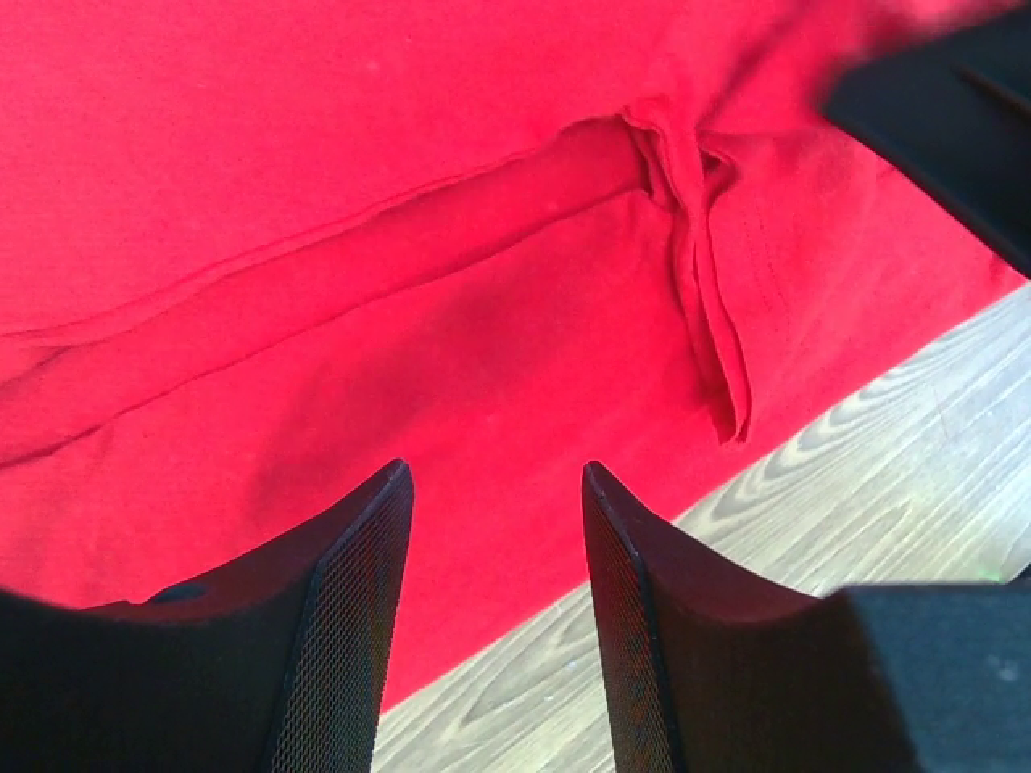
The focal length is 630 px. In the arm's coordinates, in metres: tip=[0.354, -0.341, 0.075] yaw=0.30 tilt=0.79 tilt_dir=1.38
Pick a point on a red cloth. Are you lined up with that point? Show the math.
Red cloth: pixel (319, 240)
Going straight down, the gripper lands at: (430, 428)
Error right in the picture ~ -0.029 m
Error up in the picture ~ 0.055 m
Picture right, in the arm's axes = (cos(yaw), sin(yaw)) = (cos(0.30), sin(0.30)) = (0.955, 0.296)
Picture up, in the arm's axes = (-sin(yaw), cos(yaw)) = (-0.296, 0.955)
Move = error right * picture right + error up * picture up = -0.029 * (0.955, 0.296) + 0.055 * (-0.296, 0.955) = (-0.044, 0.044) m
Target = tip + move = (0.354, -0.341) + (-0.044, 0.044) = (0.310, -0.297) m
Length of the move = sqrt((-0.044)**2 + 0.044**2) = 0.062 m
Lined up (within 0.02 m)? 0.062 >= 0.02, so no
